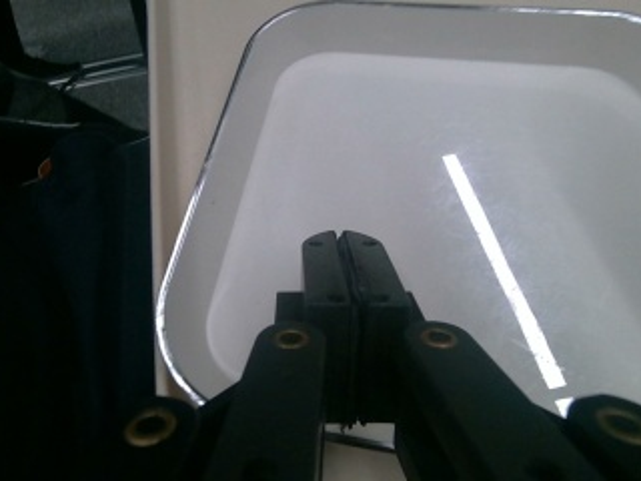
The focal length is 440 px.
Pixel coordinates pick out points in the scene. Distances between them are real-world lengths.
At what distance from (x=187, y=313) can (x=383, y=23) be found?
141 millimetres

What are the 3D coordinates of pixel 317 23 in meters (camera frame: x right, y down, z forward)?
(-0.001, -0.092, 0.184)

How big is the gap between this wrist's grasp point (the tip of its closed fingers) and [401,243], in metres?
0.030

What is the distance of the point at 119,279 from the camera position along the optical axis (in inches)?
7.92

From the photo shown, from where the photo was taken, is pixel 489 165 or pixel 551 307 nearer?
pixel 551 307

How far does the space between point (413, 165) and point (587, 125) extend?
0.209ft

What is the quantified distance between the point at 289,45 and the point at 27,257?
0.159 m

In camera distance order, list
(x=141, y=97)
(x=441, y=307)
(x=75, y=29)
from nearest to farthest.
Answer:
(x=441, y=307) → (x=141, y=97) → (x=75, y=29)

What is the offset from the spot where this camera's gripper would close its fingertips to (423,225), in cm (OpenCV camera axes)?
(2.9, -1.3, 2.9)

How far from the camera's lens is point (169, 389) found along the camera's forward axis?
0.353ft

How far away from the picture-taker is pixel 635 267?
0.134 meters

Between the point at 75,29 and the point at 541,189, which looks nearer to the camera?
the point at 541,189

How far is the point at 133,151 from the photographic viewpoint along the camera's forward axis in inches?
9.49

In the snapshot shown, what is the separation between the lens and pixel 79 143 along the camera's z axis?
23.9cm

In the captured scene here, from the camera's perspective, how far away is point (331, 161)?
0.505 feet

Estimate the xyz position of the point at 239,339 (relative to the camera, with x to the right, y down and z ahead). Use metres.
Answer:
(-0.024, 0.029, 0.124)

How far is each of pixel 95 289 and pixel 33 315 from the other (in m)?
0.027

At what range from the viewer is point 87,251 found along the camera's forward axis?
20.8cm

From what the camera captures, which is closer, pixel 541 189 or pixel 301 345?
pixel 301 345

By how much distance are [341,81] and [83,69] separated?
1.207 metres

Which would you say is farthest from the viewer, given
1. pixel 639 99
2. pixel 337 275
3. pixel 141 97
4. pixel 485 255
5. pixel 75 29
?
pixel 75 29

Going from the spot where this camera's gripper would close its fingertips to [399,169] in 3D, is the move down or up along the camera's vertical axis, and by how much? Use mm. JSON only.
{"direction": "up", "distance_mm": 33}

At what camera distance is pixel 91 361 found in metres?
0.184

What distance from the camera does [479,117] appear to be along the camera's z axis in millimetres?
160

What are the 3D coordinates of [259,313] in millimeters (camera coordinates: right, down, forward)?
(-18, 22, 130)

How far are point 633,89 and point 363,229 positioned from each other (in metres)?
0.115

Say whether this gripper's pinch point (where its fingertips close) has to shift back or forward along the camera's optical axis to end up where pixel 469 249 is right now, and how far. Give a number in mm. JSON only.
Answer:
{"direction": "forward", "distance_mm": 26}
